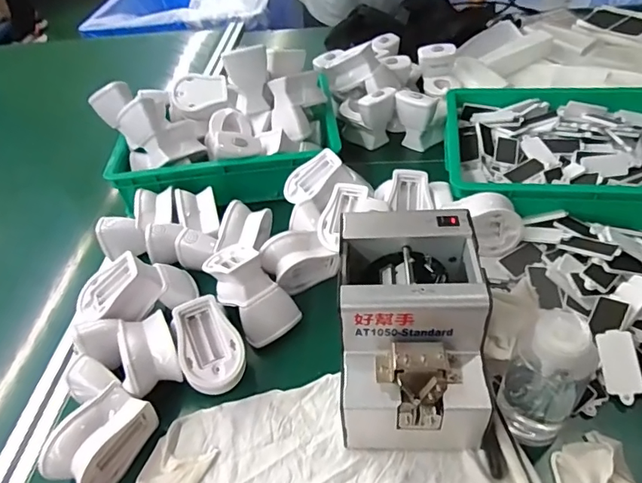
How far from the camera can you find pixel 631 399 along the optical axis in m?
0.46

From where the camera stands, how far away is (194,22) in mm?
1297

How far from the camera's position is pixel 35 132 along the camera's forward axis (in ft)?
4.76

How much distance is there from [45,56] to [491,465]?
161.4 centimetres

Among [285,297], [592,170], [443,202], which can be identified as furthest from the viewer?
[592,170]

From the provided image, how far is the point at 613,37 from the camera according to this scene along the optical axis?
3.031ft

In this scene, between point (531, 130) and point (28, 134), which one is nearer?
point (531, 130)

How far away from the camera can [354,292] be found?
0.41 m

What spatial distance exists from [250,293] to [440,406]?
235 millimetres

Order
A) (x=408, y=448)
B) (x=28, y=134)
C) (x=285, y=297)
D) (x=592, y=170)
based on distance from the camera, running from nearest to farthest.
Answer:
(x=408, y=448)
(x=285, y=297)
(x=592, y=170)
(x=28, y=134)

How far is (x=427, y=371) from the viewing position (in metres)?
0.40

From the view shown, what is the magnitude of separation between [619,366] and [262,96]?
577 mm

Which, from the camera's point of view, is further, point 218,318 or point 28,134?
point 28,134

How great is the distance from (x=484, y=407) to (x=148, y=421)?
1.025 feet

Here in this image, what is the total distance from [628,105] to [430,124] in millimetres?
296

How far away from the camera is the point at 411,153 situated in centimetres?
85.0

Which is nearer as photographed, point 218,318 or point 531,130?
point 218,318

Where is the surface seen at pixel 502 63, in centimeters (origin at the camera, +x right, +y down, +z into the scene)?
(33.4, -32.7, 89.0)

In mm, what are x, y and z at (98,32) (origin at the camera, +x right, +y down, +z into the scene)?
(-611, -572, 1332)

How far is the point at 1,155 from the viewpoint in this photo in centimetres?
136.1

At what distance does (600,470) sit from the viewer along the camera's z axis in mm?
401

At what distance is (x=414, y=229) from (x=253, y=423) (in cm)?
24.9

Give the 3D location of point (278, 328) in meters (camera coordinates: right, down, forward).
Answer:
(-0.048, 0.098, 0.548)
